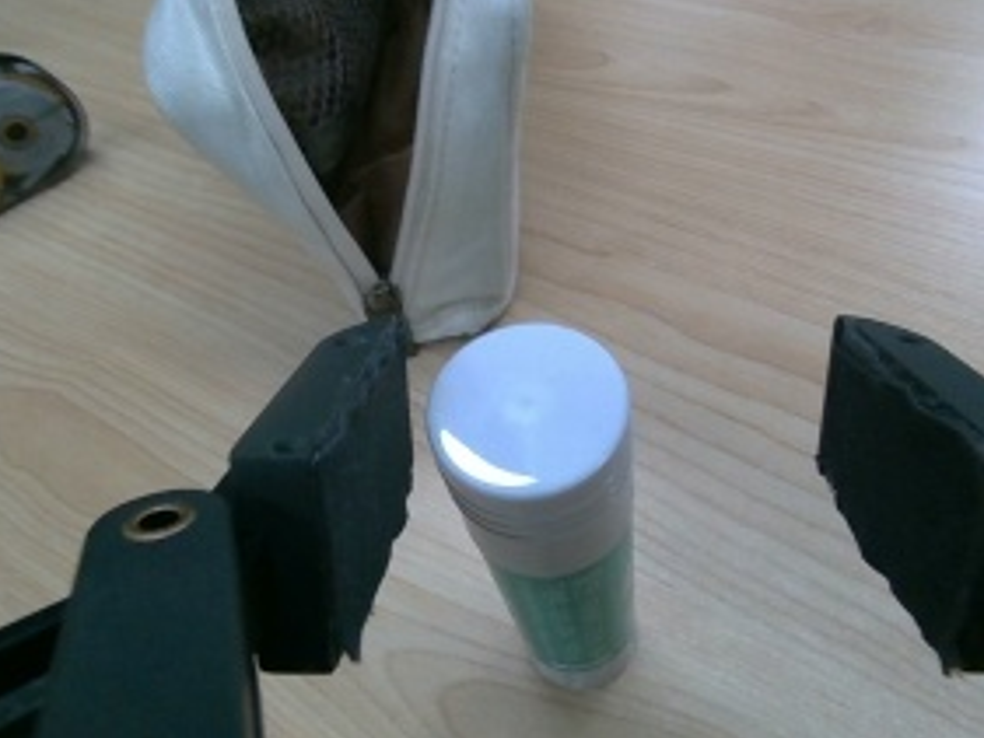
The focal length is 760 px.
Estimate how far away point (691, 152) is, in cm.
26.3
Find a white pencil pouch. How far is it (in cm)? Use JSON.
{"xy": [337, 33], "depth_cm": 19.8}
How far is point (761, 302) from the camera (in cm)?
22.0
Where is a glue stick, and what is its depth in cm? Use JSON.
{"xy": [527, 403], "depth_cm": 9.5}
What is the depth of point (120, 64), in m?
0.34
